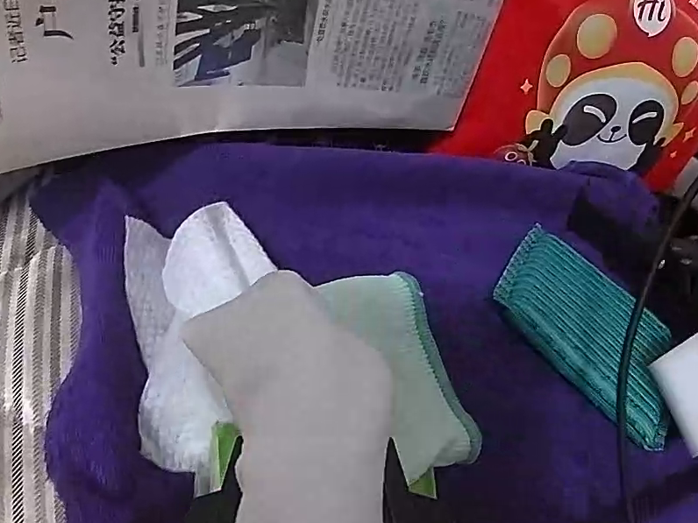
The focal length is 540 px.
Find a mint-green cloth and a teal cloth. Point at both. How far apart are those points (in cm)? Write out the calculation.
Mint-green cloth: pixel (409, 357), depth ≈ 14.7 cm
Teal cloth: pixel (576, 340), depth ≈ 23.1 cm
Difference across the image ≈ 9.7 cm
Depth difference = 23.1 - 14.7 = 8.4 cm
Straight-line distance = sqrt(difference across the image^2 + depth difference^2) = sqrt(9.7^2 + 8.4^2) = 12.8 cm
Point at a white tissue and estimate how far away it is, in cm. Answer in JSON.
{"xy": [190, 270], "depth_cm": 18.8}
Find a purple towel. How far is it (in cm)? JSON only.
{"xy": [322, 208], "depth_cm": 25.4}
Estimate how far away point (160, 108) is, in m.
0.202
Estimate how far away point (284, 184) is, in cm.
24.4
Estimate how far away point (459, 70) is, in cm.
24.6
